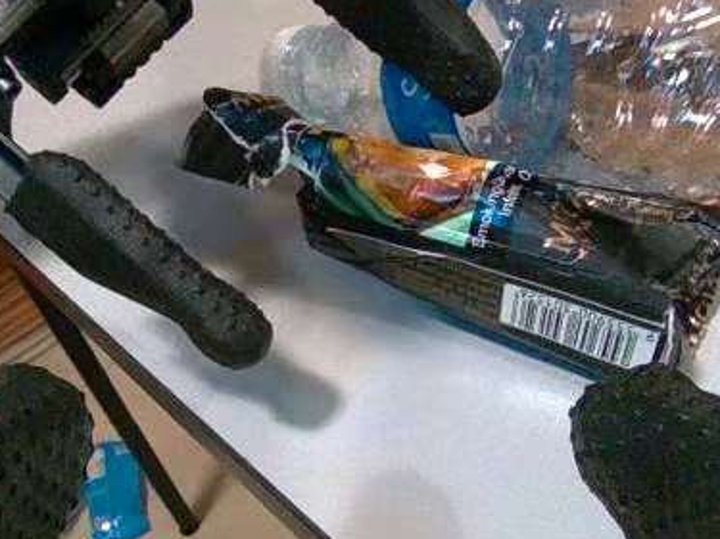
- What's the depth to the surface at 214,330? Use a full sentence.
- Judging by eye, the surface at 214,330 is 15.1 centimeters from the camera.
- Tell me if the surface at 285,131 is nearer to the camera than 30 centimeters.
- Yes
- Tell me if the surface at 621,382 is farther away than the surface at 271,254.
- No
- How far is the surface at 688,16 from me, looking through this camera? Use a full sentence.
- The distance between the lens and the surface at 688,16 is 16.3 centimeters.
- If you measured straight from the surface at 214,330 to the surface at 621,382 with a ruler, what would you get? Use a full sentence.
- The 3D distance between the surface at 214,330 and the surface at 621,382 comes to 8.3 centimeters.
